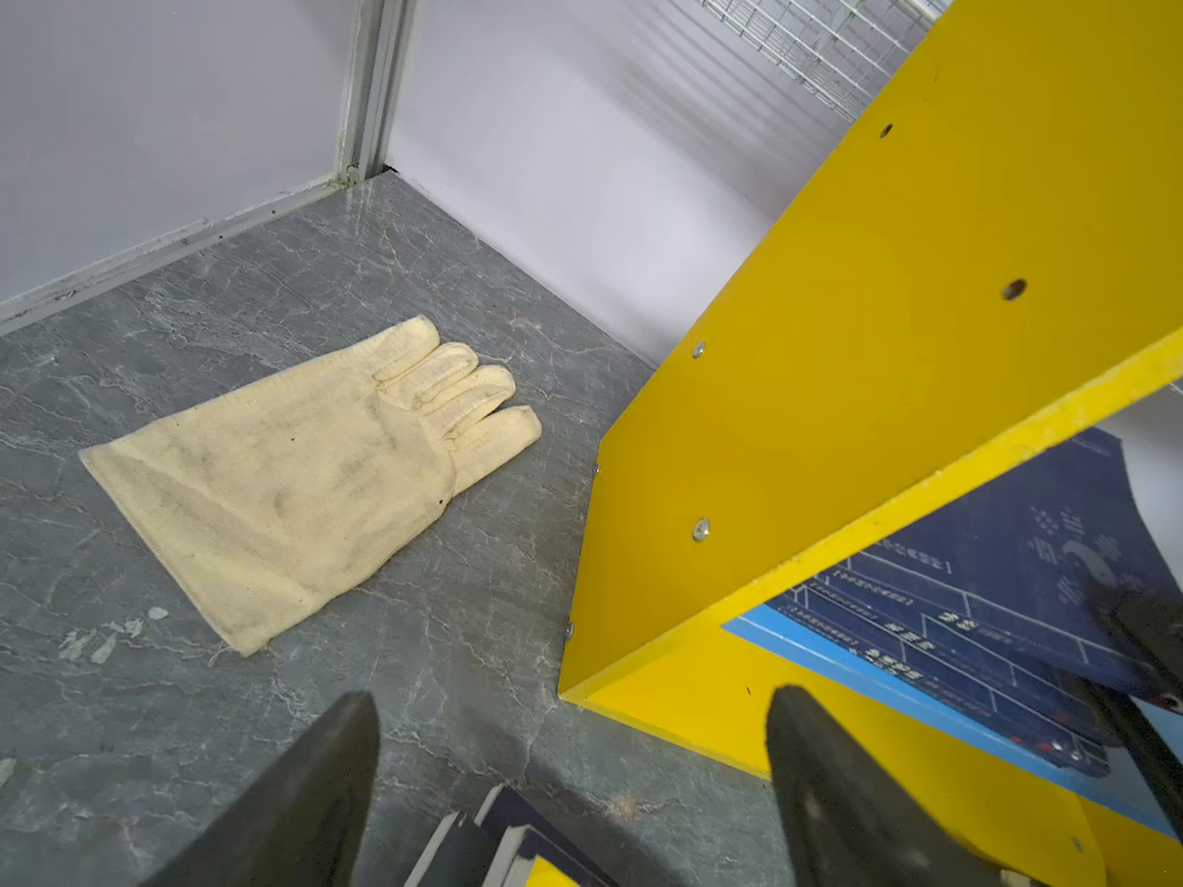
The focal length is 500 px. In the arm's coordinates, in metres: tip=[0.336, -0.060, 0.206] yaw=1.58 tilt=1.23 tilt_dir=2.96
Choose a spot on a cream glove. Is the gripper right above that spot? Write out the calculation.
Cream glove: at (275, 488)
Spot straight below the gripper: (358, 830)
Offset right in the image ≈ -0.083 m
Offset up in the image ≈ 0.144 m
Image right, in the arm's axes = (cos(yaw), sin(yaw)) = (cos(1.58), sin(1.58)) = (-0.009, 1.000)
Image up, in the arm's axes = (-sin(yaw), cos(yaw)) = (-1.000, -0.009)
Move = offset right · image right + offset up · image up = -0.083 · (-0.009, 1.000) + 0.144 · (-1.000, -0.009) = (-0.143, -0.084) m
Target = tip + move = (0.336, -0.060) + (-0.143, -0.084) = (0.193, -0.144) m
Distance to move = √((-0.143)² + (-0.084)²) = 0.166 m
Lined up (within 0.02 m)? 0.166 ≥ 0.02, so no
